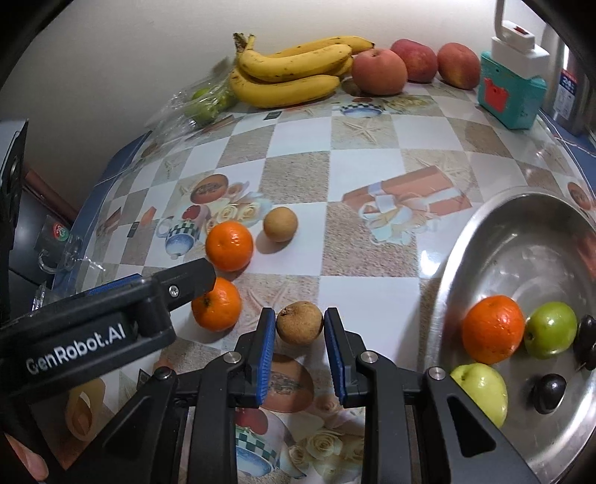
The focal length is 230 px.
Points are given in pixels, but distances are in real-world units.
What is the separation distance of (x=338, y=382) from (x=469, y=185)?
0.591ft

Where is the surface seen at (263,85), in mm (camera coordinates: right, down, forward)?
(-46, -238, 250)

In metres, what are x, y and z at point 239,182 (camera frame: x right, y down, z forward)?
(-0.058, -0.074, 0.218)

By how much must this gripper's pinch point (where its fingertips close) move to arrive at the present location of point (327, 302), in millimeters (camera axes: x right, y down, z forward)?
(18, -7, 15)

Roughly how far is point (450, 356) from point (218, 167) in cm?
27.8

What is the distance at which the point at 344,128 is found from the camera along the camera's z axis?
0.680 feet

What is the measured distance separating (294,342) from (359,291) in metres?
0.054

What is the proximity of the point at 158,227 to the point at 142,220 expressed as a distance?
0.161 ft

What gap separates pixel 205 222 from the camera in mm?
209

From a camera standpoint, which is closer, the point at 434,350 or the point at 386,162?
the point at 434,350

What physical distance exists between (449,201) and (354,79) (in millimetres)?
202

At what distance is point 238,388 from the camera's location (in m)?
0.064

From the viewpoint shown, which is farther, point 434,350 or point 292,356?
point 292,356

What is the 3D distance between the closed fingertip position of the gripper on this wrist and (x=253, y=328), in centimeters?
4.0

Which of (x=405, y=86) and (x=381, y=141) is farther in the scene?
(x=405, y=86)

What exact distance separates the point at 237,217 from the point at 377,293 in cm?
13.4

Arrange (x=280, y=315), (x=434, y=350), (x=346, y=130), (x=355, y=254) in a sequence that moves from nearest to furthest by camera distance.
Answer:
(x=434, y=350)
(x=280, y=315)
(x=355, y=254)
(x=346, y=130)

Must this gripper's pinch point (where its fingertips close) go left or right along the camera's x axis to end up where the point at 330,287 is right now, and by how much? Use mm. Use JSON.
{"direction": "right", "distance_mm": 21}

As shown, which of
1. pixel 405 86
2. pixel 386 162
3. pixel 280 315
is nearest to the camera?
pixel 280 315

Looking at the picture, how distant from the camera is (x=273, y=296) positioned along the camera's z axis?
15.7 centimetres

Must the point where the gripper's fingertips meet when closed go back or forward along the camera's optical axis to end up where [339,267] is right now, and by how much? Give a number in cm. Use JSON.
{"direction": "forward", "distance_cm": 2.3}

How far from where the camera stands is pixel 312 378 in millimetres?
126

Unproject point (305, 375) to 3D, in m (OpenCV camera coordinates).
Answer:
(0.005, 0.074, 0.128)

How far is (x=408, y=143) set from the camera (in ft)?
0.582

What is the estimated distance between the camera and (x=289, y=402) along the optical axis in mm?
123

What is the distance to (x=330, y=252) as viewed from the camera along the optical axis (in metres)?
0.158

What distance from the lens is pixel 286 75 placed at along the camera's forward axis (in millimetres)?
226
